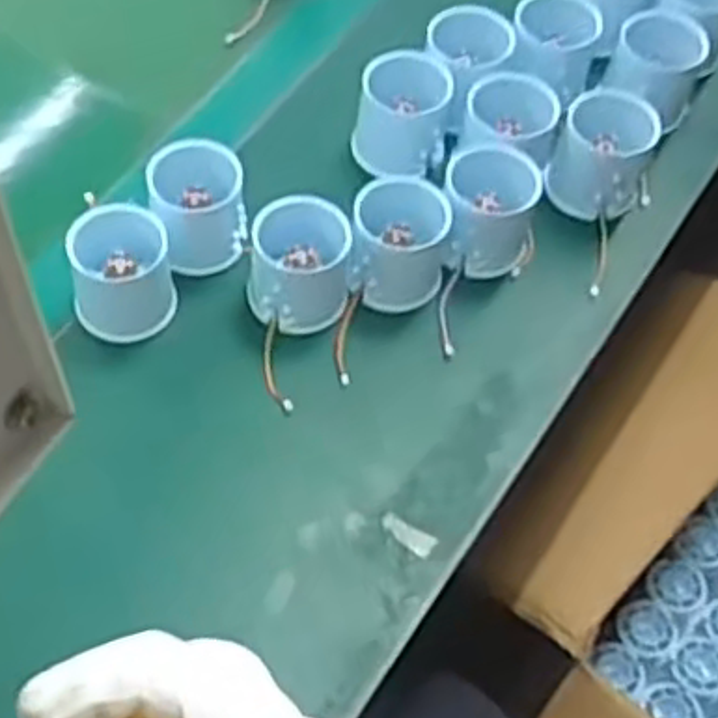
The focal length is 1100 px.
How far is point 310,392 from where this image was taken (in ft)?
1.930

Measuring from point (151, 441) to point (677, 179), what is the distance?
14.84 inches

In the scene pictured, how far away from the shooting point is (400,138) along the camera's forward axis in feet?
2.188

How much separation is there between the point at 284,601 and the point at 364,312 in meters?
0.171

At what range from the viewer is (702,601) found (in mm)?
1068

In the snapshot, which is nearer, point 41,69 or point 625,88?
point 625,88

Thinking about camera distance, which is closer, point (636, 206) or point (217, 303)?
point (217, 303)

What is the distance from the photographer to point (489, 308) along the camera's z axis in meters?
0.635

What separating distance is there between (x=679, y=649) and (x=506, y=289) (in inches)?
21.59

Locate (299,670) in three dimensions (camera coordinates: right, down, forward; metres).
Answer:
(-0.028, 0.150, 0.518)

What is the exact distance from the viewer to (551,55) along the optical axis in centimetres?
70.1

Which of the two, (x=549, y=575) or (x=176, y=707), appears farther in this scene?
(x=549, y=575)

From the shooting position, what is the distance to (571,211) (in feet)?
2.234

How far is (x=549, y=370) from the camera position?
1.987ft

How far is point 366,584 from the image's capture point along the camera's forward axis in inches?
20.84

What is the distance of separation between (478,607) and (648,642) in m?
0.256

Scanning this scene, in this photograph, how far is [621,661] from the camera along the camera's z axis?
1026 millimetres

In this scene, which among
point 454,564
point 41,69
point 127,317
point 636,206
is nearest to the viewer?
point 454,564

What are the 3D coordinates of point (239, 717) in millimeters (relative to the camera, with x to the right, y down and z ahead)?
(-44, 134, 399)

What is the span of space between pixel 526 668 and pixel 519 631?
0.029m

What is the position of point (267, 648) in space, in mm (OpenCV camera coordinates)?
(-45, 143, 532)

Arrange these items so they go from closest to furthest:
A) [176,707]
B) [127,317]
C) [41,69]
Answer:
[176,707]
[127,317]
[41,69]

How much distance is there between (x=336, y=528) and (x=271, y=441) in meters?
0.061
